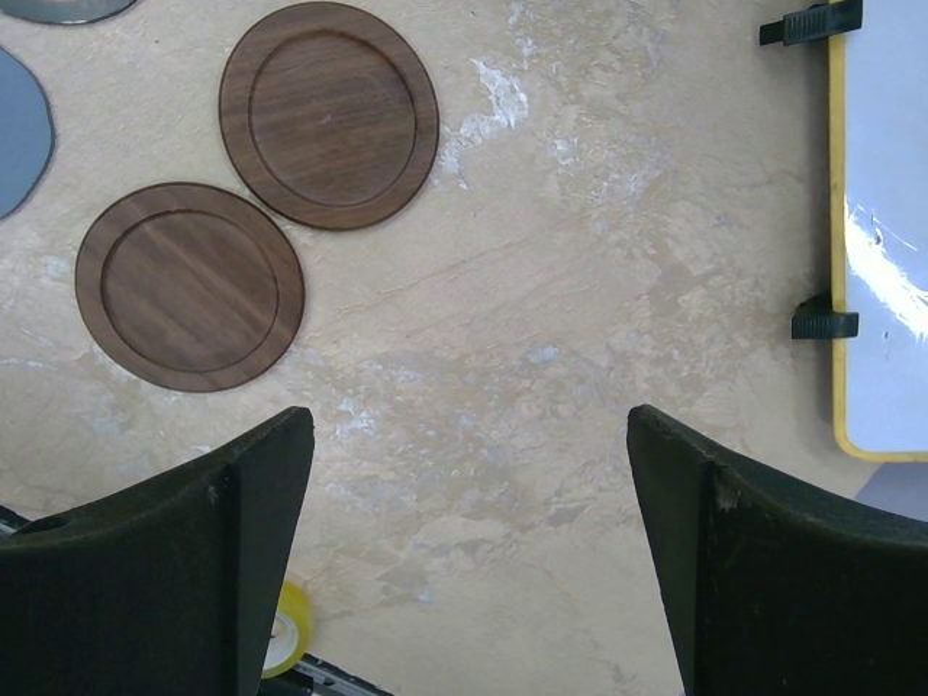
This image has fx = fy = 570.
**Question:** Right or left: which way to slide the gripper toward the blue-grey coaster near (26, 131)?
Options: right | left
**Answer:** left

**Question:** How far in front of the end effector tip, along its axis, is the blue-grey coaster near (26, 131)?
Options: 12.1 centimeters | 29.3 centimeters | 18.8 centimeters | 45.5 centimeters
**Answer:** 12.1 centimeters

